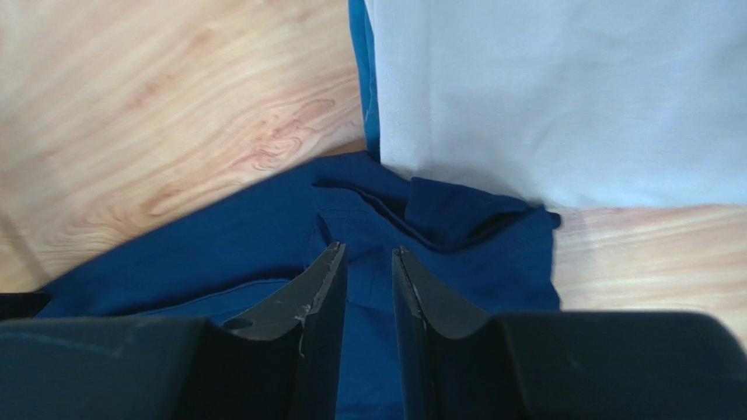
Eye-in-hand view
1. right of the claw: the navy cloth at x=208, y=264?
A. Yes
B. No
B
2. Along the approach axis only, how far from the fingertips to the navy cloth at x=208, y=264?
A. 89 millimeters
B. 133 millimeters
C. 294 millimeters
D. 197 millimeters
A
